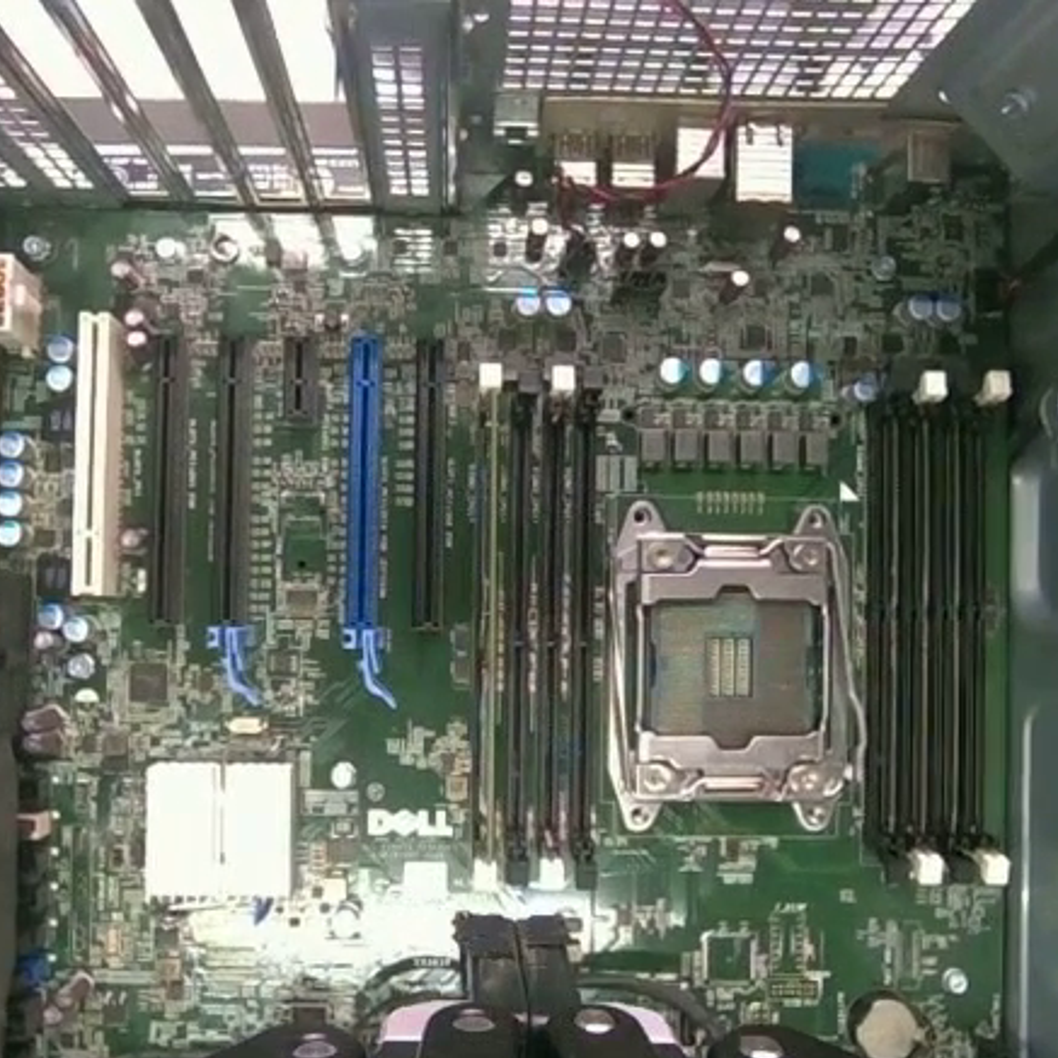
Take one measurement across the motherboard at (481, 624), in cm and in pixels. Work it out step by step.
True size ~ 30.9 cm
Edges: (37, 624), (1001, 624)
Size in pixels = 1001 - 37 = 964 px
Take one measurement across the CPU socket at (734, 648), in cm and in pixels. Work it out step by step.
True size ~ 8.4 cm
Edges: (734, 536), (734, 800)
Size in pixels = 800 - 536 = 264 px
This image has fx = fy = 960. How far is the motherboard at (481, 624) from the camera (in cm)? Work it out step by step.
Distance = focal length * true size / size in pixels = 960 * 30.9 / 964 = 30.8 cm
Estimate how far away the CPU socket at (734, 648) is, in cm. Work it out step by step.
Distance = focal length * true size / size in pixels = 960 * 8.4 / 264 = 30.5 cm
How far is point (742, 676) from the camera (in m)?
0.306
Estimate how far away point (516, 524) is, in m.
0.307
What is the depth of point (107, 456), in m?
0.296
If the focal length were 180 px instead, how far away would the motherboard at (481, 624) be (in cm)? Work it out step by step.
Distance = focal length * true size / size in pixels = 180 * 30.9 / 964 = 5.8 cm
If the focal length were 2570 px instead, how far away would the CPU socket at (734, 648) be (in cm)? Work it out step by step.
Distance = focal length * true size / size in pixels = 2570 * 8.4 / 264 = 81.8 cm
